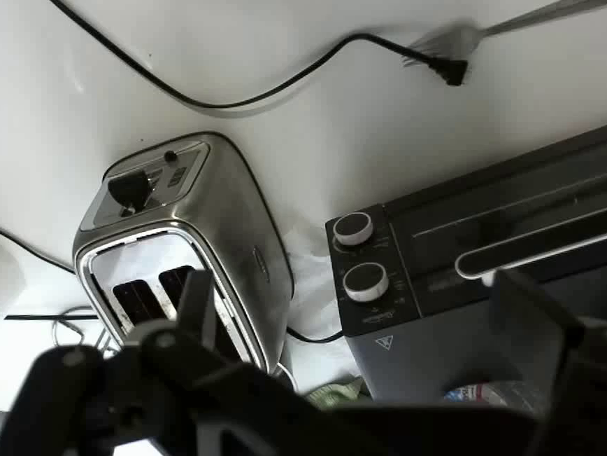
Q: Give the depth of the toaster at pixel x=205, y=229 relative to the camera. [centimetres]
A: 45.1
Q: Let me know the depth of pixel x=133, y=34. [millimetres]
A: 532
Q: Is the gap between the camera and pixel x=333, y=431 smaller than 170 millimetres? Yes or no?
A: yes
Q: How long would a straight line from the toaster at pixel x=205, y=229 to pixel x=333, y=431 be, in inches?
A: 15.1
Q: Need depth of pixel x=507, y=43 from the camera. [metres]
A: 0.541
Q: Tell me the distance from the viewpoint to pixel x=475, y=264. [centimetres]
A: 44.3
